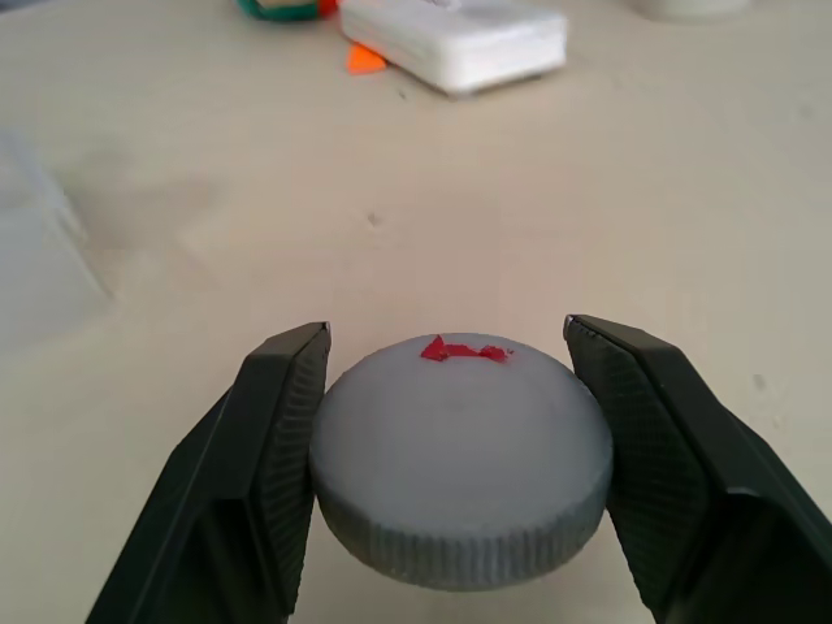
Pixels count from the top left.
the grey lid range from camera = 3 inches
